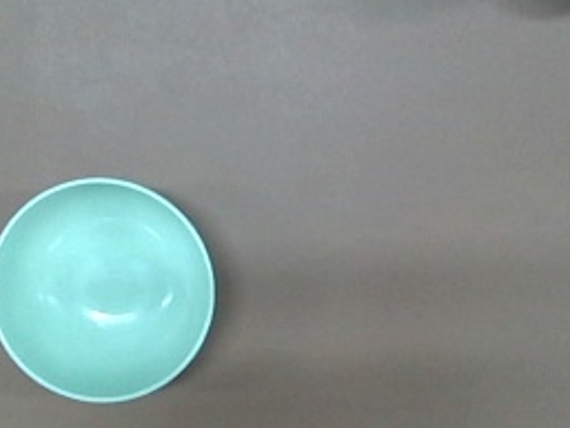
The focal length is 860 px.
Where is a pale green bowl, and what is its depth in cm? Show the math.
Position in the image: (100, 289)
Endpoints: (20, 210), (180, 370)
Size in the image = sqrt((180 - 20)**2 + (370 - 210)**2) = 226 px
Actual size ~ 13.7 cm
Distance from the camera = focal length * actual size / size in the image = 860 * 13.7 / 226 = 52.1 cm
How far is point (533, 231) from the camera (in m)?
0.549
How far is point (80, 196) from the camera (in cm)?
52.7
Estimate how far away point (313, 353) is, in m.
0.561
